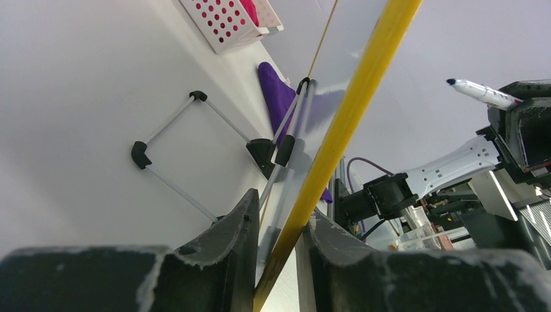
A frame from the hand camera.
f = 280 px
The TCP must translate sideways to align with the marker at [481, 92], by 12.5 cm right.
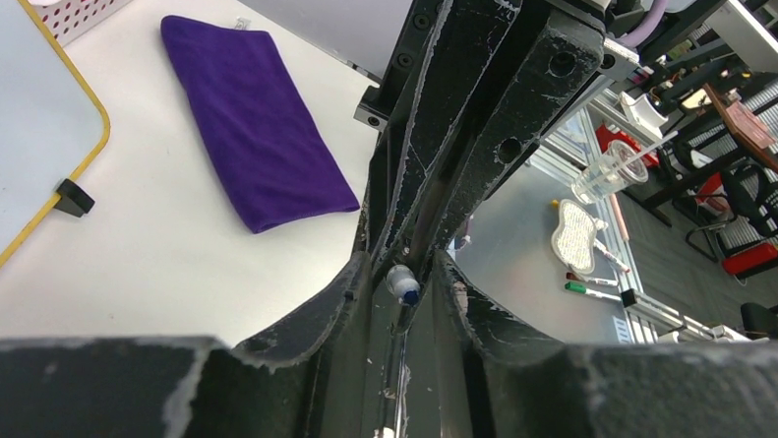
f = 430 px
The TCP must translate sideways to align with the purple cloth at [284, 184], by 13.1 cm left.
